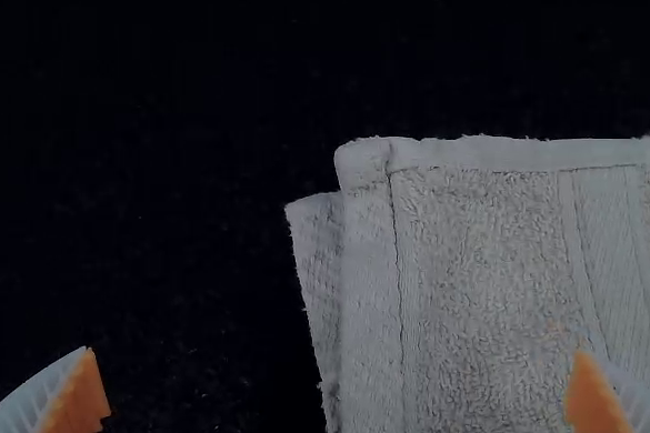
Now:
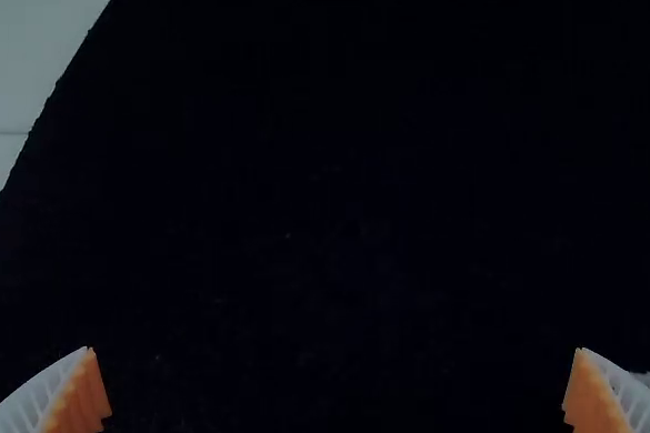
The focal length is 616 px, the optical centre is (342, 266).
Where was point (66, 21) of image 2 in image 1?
out of view
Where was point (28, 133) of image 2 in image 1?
out of view
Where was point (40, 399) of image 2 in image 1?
on the gripper
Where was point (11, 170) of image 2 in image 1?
out of view
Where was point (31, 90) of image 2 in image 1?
out of view
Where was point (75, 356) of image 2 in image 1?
on the gripper
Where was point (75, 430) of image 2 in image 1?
on the gripper
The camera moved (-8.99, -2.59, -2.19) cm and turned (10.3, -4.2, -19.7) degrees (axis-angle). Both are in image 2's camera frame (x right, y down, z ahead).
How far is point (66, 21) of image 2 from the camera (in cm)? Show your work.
Same point in image 1: out of view, so can't triangulate
Depth ≈ 31.4 cm
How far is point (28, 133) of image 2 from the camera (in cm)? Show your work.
Same point in image 1: out of view, so can't triangulate
Depth ≈ 27.2 cm
